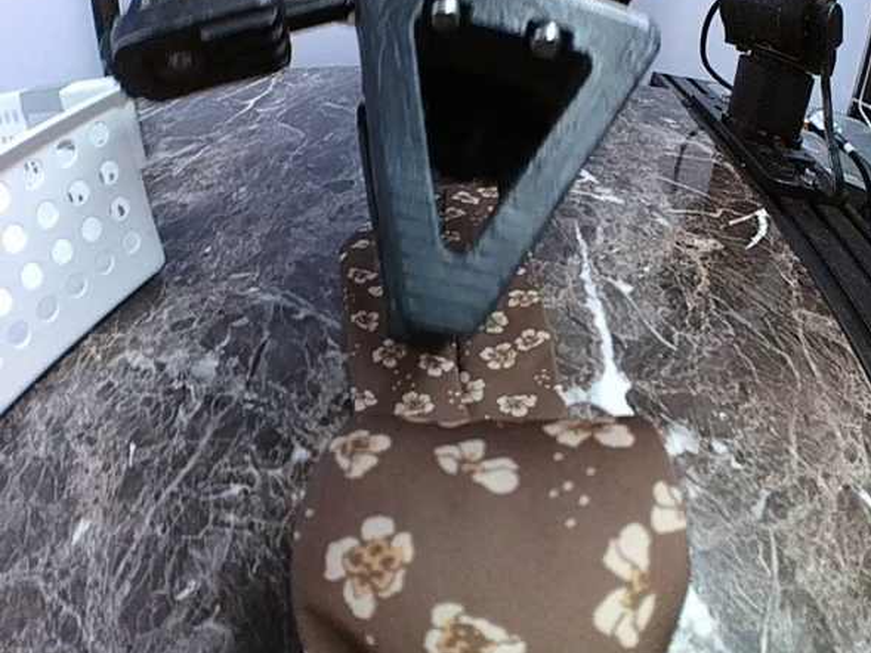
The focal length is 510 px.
Q1. What lateral offset separates the basket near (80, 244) from the gripper's fingertips?
[A] right: 14.0 centimeters [B] left: 14.0 centimeters
A1. [B]

Q2. Determine the axial distance between the fingertips and the basket.
[A] 16.3 centimeters [B] 8.1 centimeters
A2. [B]

Q3. Please tell me if, in the camera image, the end effector must shift up or down to be aimed at the basket.
[A] up [B] down
A3. [A]

